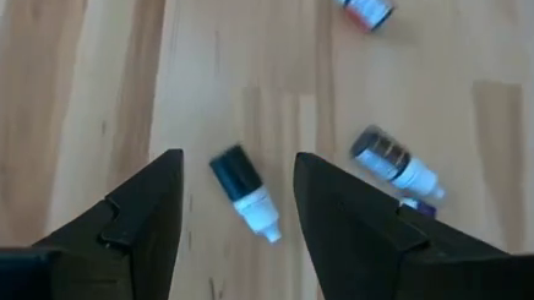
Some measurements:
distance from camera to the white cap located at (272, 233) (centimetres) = 19.5
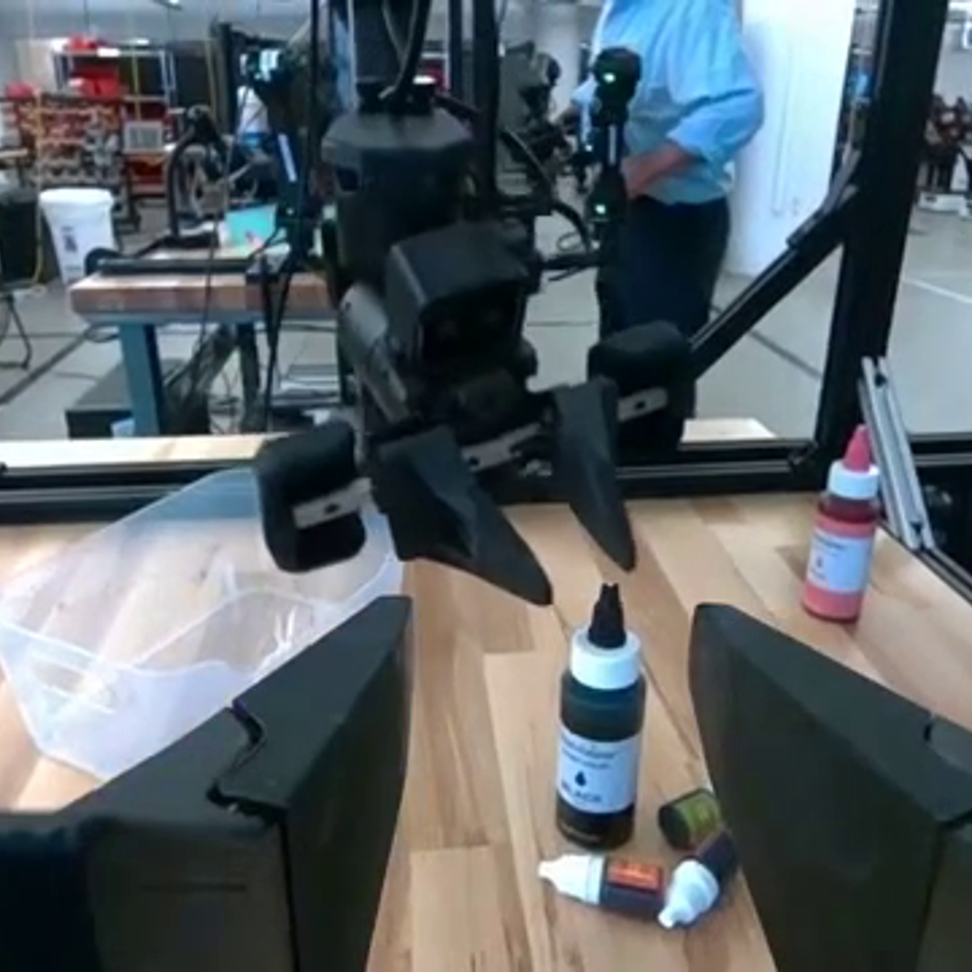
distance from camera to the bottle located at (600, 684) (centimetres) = 34.5
